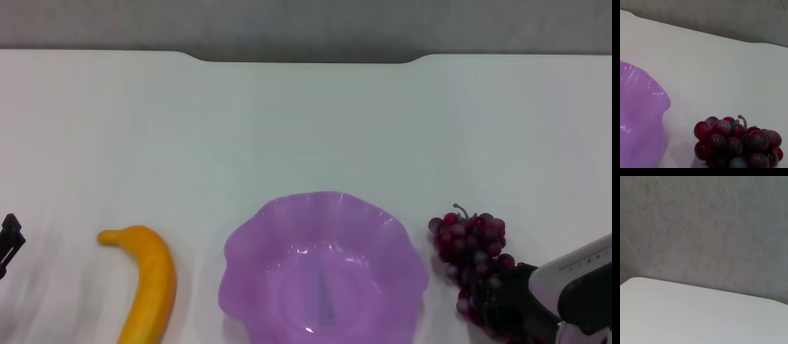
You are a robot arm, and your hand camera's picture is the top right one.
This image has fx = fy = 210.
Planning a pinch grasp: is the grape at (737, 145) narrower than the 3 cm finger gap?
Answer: yes
